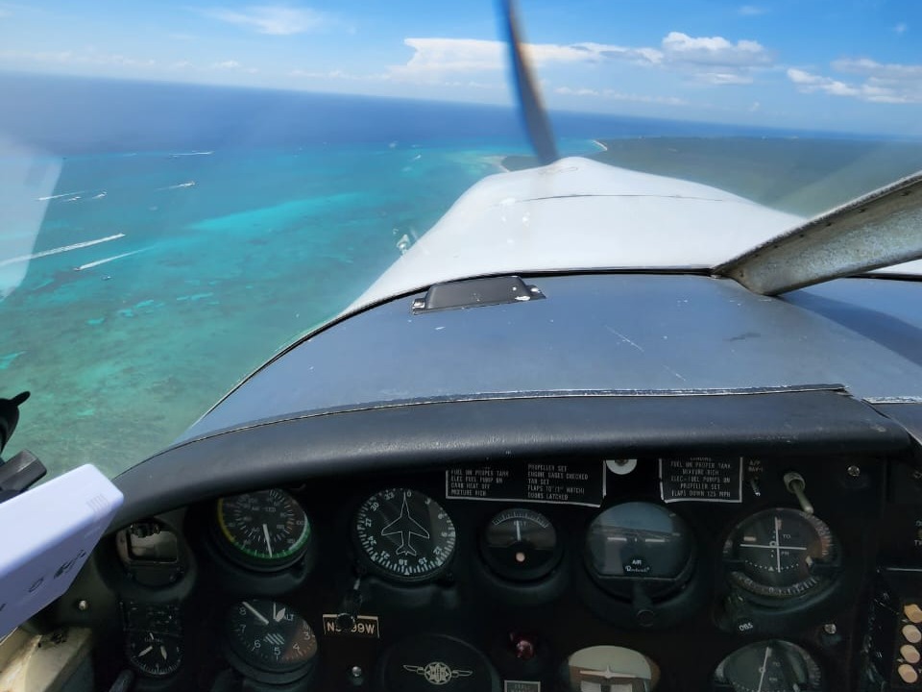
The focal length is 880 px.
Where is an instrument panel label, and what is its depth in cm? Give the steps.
Location: (531, 482)
Endpoints: (445, 482), (604, 482)
Apparent size = 604 - 445 = 159 px
Physical size ≈ 10.5 cm
Distance from the camera = focal length · physical size / apparent size = 880 · 10.5 / 159 = 58.1 cm
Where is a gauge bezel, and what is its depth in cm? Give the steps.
Location: (791, 589)
Endpoints: (723, 565), (841, 560)
Apparent size = √((841 - 723)² + (565 - 560)²) = 118 px
Physical size ≈ 8.1 cm
Distance from the camera = focal length · physical size / apparent size = 880 · 8.1 / 118 = 60.4 cm
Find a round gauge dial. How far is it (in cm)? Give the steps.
Location: (781, 554)
Endpoints: (723, 556), (837, 552)
Apparent size = √((837 - 723)² + (556 - 552)²) = 114 px
Physical size ≈ 7.9 cm
Distance from the camera = focal length · physical size / apparent size = 880 · 7.9 / 114 = 61.0 cm
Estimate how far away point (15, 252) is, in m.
0.804
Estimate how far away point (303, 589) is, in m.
0.629
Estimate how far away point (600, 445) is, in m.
0.500
